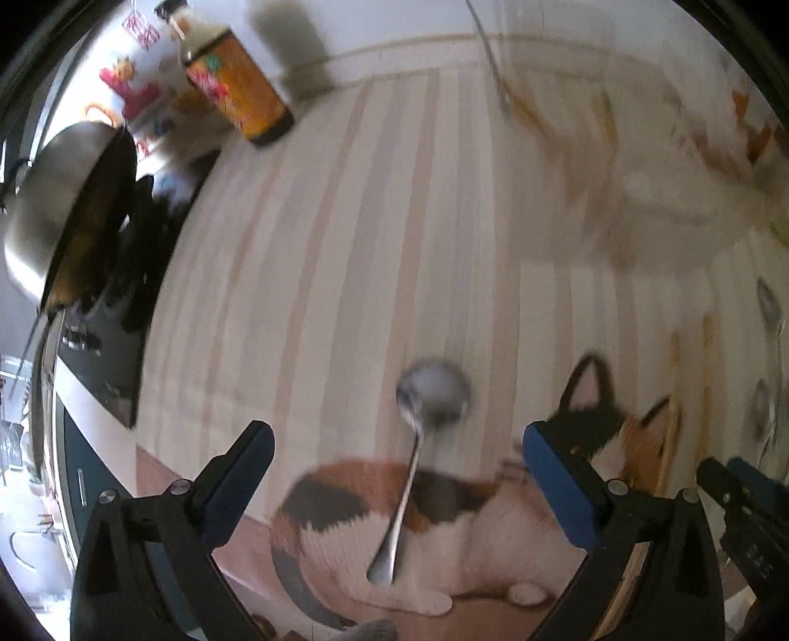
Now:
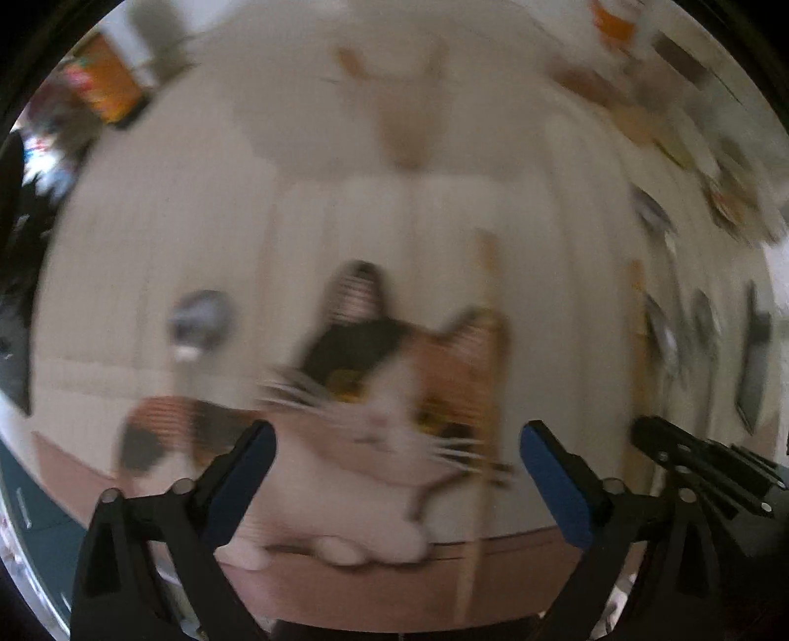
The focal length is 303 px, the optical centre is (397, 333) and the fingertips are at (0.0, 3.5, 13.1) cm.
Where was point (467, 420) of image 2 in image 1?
[651, 488]
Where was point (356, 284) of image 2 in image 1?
[585, 372]
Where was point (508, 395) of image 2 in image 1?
[675, 466]
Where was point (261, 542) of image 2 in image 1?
[453, 591]
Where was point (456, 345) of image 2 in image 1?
[650, 428]
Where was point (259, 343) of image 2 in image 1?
[496, 421]
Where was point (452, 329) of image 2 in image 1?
[649, 414]
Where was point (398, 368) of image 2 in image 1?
[611, 446]
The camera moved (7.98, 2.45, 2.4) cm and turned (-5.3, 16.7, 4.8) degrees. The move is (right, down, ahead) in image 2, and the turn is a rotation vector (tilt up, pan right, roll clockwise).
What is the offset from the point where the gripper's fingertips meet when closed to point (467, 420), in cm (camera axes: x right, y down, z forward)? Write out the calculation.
Same point in image 1: (651, 488)
Lens distortion: too large to triangulate
Depth by eye ≈ 13.6 cm
Right of the camera ≈ 3.3 cm
Down from the camera ≈ 4.1 cm
Offset = (right, down, depth) - fingertips = (3.3, 4.1, 13.6) - (0.0, 3.5, 13.1) = (3.3, 0.6, 0.5) cm
Is that point where the fingertips would close? maybe
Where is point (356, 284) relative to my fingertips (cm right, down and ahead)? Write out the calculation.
Same point in image 1: (585, 372)
Lens distortion: too large to triangulate
Depth by eye ≈ 14.3 cm
Right of the camera = (x - centre x) · depth / focal length = (356 - 397) · 14.3 / 303 = -1.9 cm
Down from the camera = (y - centre y) · depth / focal length = (284 - 333) · 14.3 / 303 = -2.3 cm
Offset = (right, down, depth) - fingertips = (-1.9, -2.3, 14.3) - (0.0, 3.5, 13.1) = (-1.9, -5.8, 1.2) cm
Is that point where the fingertips would close? no
